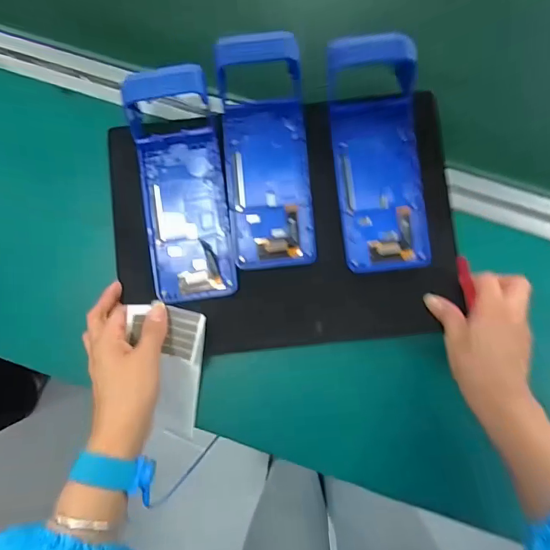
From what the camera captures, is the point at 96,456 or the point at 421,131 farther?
the point at 421,131

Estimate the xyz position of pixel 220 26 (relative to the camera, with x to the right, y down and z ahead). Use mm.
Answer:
(-123, -560, 903)

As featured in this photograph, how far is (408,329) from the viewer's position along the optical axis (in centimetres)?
40.3

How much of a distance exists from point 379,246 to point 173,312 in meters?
0.210

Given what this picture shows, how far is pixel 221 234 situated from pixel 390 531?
524 mm

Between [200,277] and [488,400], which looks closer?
[488,400]

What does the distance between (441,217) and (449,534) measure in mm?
479

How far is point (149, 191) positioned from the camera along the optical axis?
1.348ft

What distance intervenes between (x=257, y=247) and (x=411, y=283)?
0.158 metres

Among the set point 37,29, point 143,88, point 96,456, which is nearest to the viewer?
point 96,456

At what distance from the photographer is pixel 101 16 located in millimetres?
791

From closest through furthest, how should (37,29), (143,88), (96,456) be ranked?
1. (96,456)
2. (143,88)
3. (37,29)

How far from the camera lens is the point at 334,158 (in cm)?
40.5

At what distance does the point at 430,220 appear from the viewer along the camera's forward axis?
399mm

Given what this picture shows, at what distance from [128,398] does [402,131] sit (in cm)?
35.3

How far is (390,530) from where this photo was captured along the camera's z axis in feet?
1.993

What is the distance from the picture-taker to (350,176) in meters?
0.405

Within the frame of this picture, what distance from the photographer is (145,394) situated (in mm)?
328

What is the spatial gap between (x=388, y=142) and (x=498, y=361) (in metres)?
0.228

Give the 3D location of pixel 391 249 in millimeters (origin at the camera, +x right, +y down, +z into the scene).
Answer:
(116, -25, 398)

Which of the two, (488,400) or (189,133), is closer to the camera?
(488,400)

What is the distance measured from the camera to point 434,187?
40.3 cm

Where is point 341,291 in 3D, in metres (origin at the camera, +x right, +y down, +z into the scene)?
(0.069, 0.017, 0.414)
